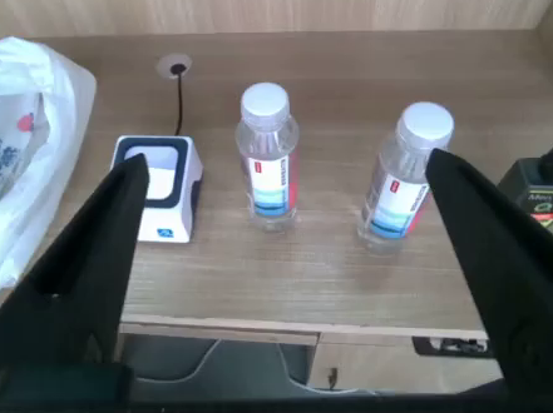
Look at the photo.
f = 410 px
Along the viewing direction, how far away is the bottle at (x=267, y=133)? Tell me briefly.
Somewhere near 14.2 inches.
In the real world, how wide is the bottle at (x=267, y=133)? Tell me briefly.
The bottle at (x=267, y=133): about 2.0 inches.
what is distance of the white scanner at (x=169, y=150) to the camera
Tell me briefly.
It's roughly 19.5 inches from the lens.
